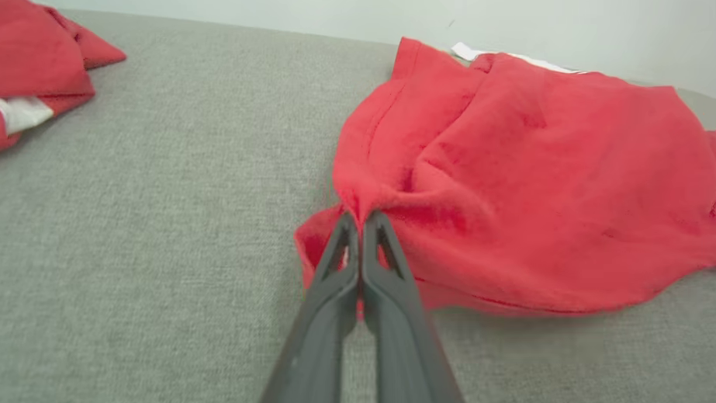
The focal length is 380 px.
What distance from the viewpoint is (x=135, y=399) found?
124 millimetres

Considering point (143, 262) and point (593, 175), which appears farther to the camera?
point (593, 175)

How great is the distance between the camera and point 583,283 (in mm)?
181

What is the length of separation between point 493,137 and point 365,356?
0.475 feet

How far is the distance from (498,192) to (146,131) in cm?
19.5

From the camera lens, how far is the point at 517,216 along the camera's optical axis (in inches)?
7.77

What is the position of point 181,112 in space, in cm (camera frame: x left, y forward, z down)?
(10.6, 22.1, -5.3)

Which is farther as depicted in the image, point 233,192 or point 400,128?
point 400,128

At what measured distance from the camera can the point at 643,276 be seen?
0.626 feet

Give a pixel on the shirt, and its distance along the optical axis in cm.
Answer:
(525, 179), 21.6 cm

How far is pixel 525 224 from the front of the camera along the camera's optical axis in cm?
19.4

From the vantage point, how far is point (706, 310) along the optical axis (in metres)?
0.193

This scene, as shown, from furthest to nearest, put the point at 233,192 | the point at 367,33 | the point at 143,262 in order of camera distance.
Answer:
the point at 367,33 > the point at 233,192 > the point at 143,262

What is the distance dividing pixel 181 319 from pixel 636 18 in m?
0.805

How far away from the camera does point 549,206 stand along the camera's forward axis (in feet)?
0.668

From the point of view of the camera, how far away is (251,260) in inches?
6.36

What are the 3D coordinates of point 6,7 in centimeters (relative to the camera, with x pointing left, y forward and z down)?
(18.8, 18.5, -10.4)

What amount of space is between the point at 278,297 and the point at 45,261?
9.3cm
